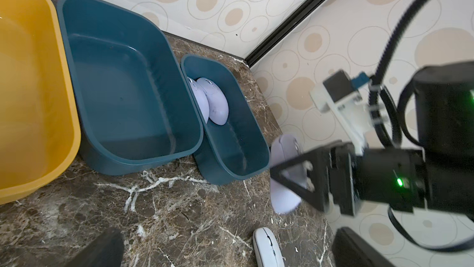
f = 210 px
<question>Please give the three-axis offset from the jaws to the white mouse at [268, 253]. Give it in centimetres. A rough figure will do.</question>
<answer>7 centimeters right, 27 centimeters down, 16 centimeters forward</answer>
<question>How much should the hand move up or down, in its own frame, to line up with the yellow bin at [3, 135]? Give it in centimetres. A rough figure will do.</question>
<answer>2 centimeters down</answer>
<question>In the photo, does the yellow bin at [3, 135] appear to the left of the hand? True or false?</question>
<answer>true</answer>
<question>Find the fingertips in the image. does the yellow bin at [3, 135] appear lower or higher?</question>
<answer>higher</answer>
